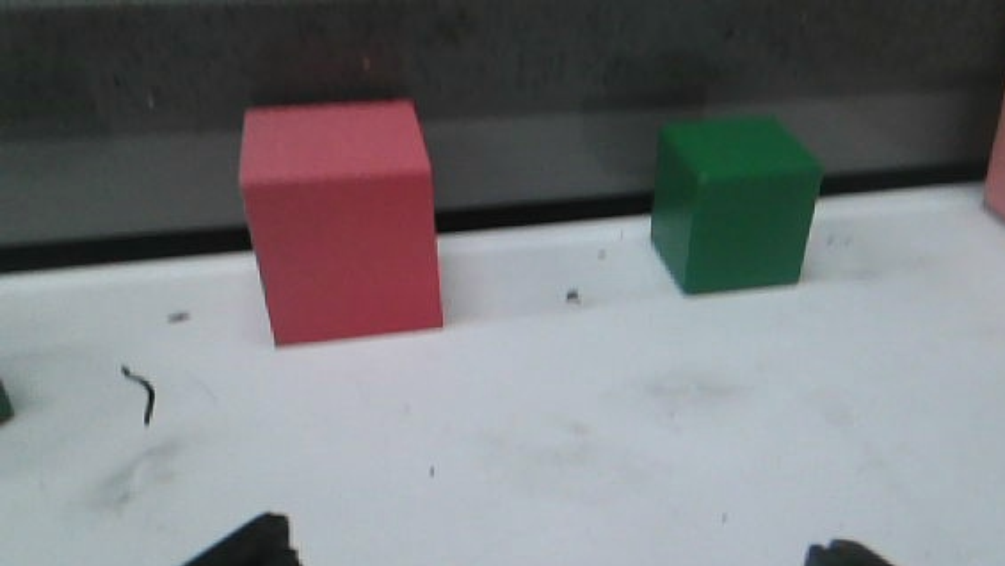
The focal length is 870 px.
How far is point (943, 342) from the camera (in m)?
0.326
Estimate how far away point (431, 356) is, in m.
0.311
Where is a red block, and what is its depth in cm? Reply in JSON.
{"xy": [338, 194], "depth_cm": 28.3}
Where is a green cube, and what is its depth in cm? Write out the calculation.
Location: (737, 178)
Edges: (736, 118), (736, 287)
Apparent size = 287 − 118 = 169 px
Real size ≈ 6.8 cm
Distance = focal length × real size / apparent size = 870 × 6.8 / 169 = 35.0 cm
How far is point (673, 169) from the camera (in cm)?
34.1
